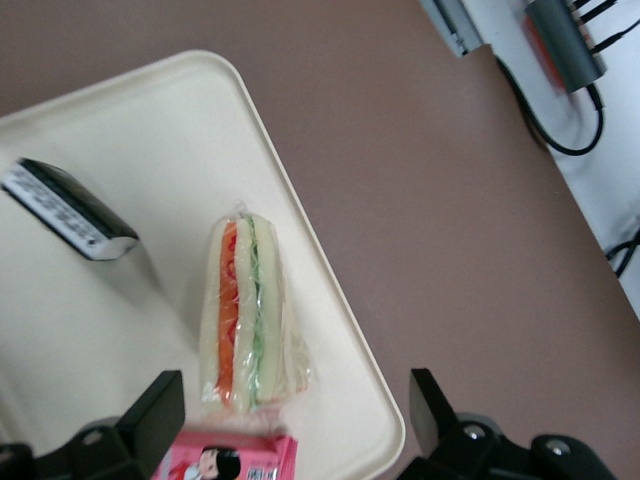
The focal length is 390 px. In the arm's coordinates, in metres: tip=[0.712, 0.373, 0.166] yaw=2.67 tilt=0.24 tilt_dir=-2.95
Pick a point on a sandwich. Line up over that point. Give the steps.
Sandwich: at (248, 312)
Going straight down, the gripper lands at: (281, 326)
Offset right in the picture ≈ -0.021 m
Offset up in the picture ≈ 0.011 m
Picture right, in the arm's axes = (cos(yaw), sin(yaw)) = (cos(2.67), sin(2.67)) = (-0.891, 0.454)
Picture up, in the arm's axes = (-sin(yaw), cos(yaw)) = (-0.454, -0.891)
Move = offset right · picture right + offset up · picture up = -0.021 · (-0.891, 0.454) + 0.011 · (-0.454, -0.891) = (0.014, -0.019) m
New position = tip + move = (0.712, 0.373) + (0.014, -0.019) = (0.726, 0.354) m
Length of the move = √(0.014² + (-0.019)²) = 0.024 m
Already lined up (within 0.02 m)? 0.024 ≥ 0.02, so no
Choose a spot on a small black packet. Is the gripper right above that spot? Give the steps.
Small black packet: at (66, 210)
Going straight down, the gripper lands at: (281, 326)
Offset right in the picture ≈ -0.134 m
Offset up in the picture ≈ 0.079 m
Picture right, in the arm's axes = (cos(yaw), sin(yaw)) = (cos(2.67), sin(2.67)) = (-0.891, 0.454)
Picture up, in the arm's axes = (-sin(yaw), cos(yaw)) = (-0.454, -0.891)
Move = offset right · picture right + offset up · picture up = -0.134 · (-0.891, 0.454) + 0.079 · (-0.454, -0.891) = (0.084, -0.131) m
New position = tip + move = (0.712, 0.373) + (0.084, -0.131) = (0.796, 0.242) m
Length of the move = √(0.084² + (-0.131)²) = 0.156 m
Lined up (within 0.02 m)? 0.156 ≥ 0.02, so no
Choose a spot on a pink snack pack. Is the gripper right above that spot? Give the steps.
Pink snack pack: at (232, 460)
Going straight down, the gripper lands at: (281, 326)
Offset right in the picture ≈ -0.036 m
Offset up in the picture ≈ -0.101 m
Picture right, in the arm's axes = (cos(yaw), sin(yaw)) = (cos(2.67), sin(2.67)) = (-0.891, 0.454)
Picture up, in the arm's axes = (-sin(yaw), cos(yaw)) = (-0.454, -0.891)
Move = offset right · picture right + offset up · picture up = -0.036 · (-0.891, 0.454) + (-0.101) · (-0.454, -0.891) = (0.078, 0.074) m
New position = tip + move = (0.712, 0.373) + (0.078, 0.074) = (0.790, 0.447) m
Length of the move = √(0.078² + 0.074²) = 0.108 m
Lined up (within 0.02 m)? 0.108 ≥ 0.02, so no
